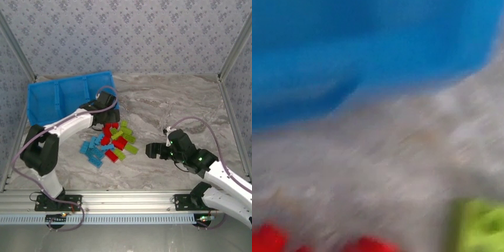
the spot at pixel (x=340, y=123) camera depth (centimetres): 18.2
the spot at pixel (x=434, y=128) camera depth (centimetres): 19.0
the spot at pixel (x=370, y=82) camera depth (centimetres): 12.9
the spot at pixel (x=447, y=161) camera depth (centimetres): 18.9
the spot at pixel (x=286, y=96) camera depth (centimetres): 13.1
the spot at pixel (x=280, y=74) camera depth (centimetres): 12.2
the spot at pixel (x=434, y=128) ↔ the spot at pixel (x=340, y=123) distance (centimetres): 3.8
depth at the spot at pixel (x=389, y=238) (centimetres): 17.9
